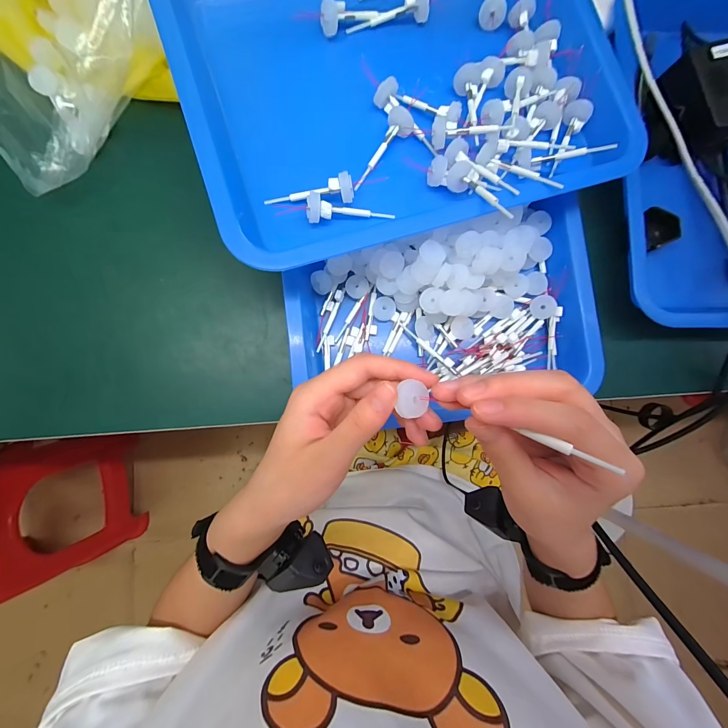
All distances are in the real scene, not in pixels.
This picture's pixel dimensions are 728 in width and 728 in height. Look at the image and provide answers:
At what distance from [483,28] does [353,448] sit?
1.202 feet

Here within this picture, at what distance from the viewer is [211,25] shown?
0.797 feet

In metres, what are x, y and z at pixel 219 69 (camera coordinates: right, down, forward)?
(-0.109, -0.223, 0.248)

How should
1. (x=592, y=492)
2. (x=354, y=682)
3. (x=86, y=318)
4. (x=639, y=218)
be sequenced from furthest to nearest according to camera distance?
(x=86, y=318), (x=639, y=218), (x=354, y=682), (x=592, y=492)

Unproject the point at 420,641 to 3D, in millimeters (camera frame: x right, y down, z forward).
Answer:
(45, 222, 262)

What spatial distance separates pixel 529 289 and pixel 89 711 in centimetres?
45.4

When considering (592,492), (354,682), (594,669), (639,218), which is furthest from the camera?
(639,218)

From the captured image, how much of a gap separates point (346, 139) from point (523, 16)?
6.90 inches

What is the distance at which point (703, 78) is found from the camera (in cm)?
27.6

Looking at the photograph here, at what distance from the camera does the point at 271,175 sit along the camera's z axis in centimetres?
26.0

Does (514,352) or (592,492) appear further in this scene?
(514,352)

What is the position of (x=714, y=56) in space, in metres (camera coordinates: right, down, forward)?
(0.301, -0.264, 0.282)

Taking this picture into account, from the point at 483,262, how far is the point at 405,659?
1.021 feet

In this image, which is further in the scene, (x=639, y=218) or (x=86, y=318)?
(x=86, y=318)

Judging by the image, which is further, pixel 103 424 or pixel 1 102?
pixel 103 424

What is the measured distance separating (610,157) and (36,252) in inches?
21.38

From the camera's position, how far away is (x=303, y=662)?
0.232 m

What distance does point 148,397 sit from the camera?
16.43 inches

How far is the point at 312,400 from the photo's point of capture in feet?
0.613

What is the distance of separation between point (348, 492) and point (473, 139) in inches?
16.40

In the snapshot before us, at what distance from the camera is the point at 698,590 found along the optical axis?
1357mm

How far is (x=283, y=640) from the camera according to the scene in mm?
259

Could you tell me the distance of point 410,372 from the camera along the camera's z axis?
0.596 feet
